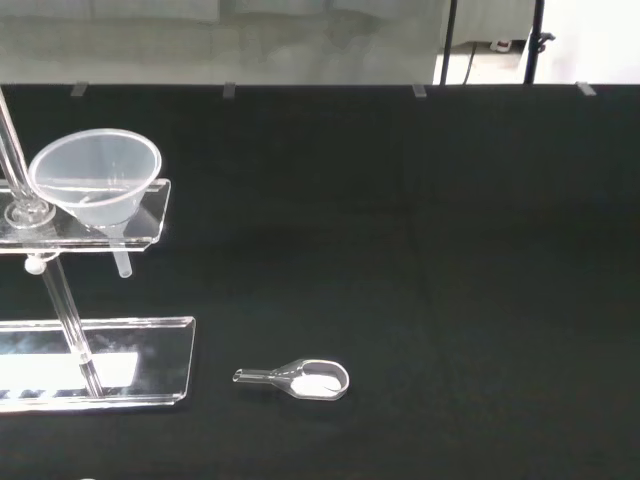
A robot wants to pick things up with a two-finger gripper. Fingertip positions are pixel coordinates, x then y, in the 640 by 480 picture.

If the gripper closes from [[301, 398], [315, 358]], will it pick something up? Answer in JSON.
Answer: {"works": true}

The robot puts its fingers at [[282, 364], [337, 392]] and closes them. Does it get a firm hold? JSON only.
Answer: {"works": false, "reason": "slips"}

